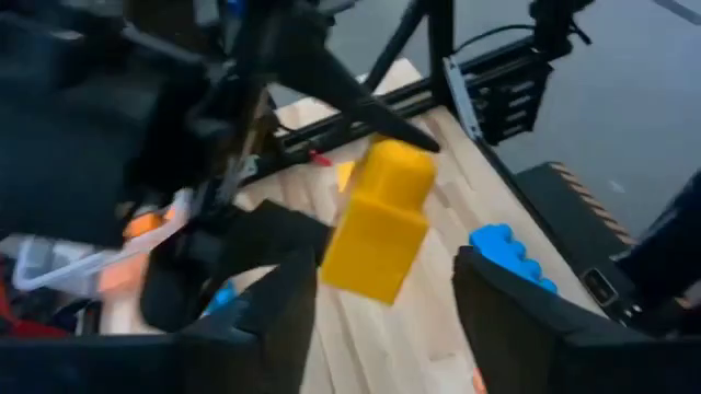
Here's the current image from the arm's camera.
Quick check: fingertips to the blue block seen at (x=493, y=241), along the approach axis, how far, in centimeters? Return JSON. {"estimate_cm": 35.7}
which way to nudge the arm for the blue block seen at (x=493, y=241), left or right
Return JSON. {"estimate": "right"}
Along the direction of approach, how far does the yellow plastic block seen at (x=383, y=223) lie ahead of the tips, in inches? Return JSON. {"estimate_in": 0.8}
